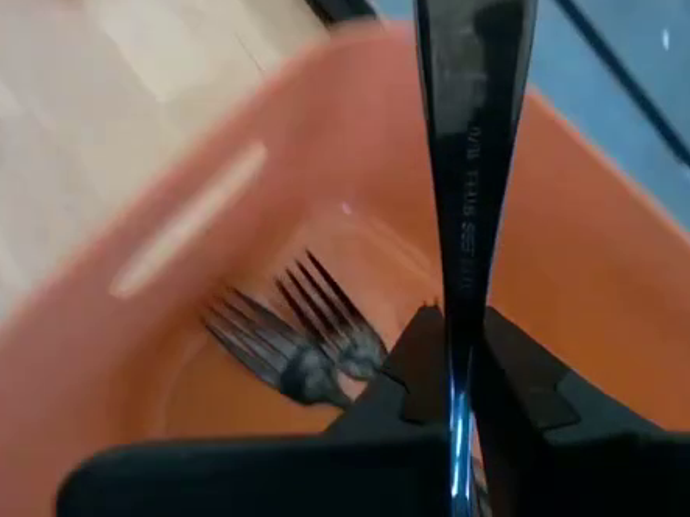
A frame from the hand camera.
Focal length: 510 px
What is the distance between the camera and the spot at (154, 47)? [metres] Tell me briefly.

That's 0.254 m.

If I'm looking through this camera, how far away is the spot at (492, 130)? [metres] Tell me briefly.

I'd estimate 0.066 m.

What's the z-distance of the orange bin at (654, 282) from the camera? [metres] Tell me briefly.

The camera is 0.203 m from the orange bin at (654, 282).

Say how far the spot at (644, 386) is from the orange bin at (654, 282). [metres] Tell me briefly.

Around 0.072 m, point to point.

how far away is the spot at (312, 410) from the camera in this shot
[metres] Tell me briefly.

Depth: 0.235 m.

